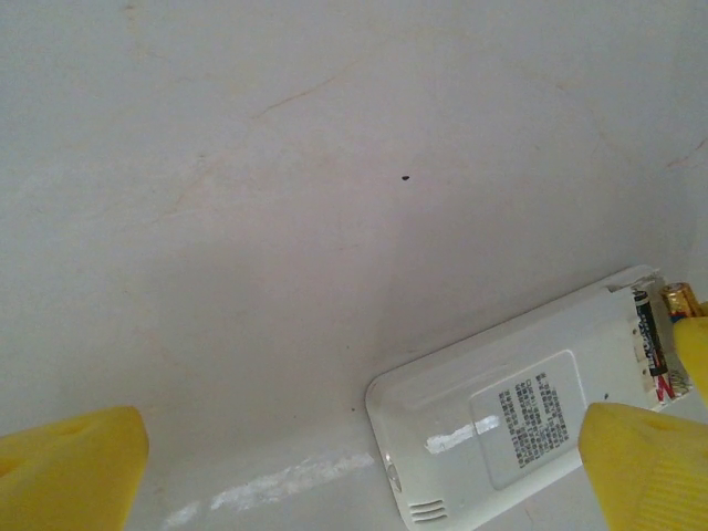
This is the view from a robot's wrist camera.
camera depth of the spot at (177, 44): 12.3 centimetres
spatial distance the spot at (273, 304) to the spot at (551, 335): 8.9 centimetres
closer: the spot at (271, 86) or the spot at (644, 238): The spot at (271, 86)
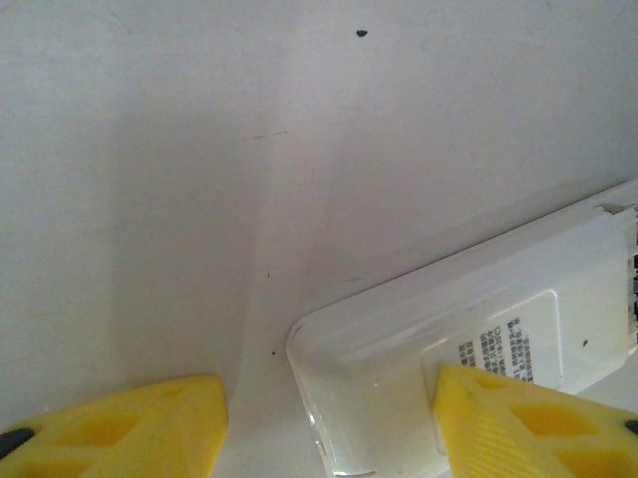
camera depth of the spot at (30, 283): 7.3 centimetres
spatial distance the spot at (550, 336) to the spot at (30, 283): 11.9 centimetres
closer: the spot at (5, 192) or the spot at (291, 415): The spot at (5, 192)
